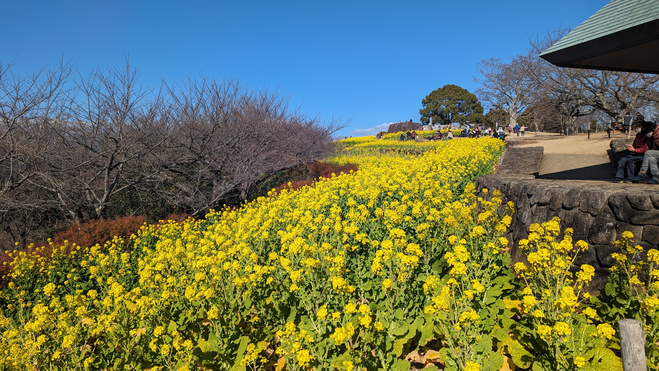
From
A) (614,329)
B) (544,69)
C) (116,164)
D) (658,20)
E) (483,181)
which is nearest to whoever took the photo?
(614,329)

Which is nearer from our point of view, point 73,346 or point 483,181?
point 73,346

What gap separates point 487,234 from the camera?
4.38 metres

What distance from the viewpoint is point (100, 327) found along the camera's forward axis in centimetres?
339

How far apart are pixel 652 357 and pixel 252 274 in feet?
11.2

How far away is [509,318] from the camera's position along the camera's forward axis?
10.8 feet

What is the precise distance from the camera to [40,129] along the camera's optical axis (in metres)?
8.55

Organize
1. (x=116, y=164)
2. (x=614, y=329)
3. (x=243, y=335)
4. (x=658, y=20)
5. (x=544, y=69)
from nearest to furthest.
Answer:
1. (x=614, y=329)
2. (x=243, y=335)
3. (x=658, y=20)
4. (x=116, y=164)
5. (x=544, y=69)

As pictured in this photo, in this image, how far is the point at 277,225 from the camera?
6445 millimetres

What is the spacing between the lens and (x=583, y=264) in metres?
3.39

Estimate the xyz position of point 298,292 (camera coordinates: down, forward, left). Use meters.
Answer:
(1.09, 3.51, 0.32)

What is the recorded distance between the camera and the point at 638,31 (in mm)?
5152

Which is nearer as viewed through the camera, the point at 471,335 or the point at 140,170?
the point at 471,335

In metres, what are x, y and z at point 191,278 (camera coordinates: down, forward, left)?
(1.25, 4.62, 1.85)

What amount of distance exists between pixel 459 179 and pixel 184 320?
7406 millimetres

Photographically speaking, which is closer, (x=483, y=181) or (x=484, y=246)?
(x=484, y=246)

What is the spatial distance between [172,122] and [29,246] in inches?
250

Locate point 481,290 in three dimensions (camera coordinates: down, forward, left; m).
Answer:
(0.81, 2.65, -1.17)

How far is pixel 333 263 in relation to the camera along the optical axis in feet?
12.1

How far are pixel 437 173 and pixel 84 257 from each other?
845 cm

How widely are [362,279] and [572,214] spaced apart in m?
2.72

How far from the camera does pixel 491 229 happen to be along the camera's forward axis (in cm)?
448

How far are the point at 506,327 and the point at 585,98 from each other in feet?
77.5
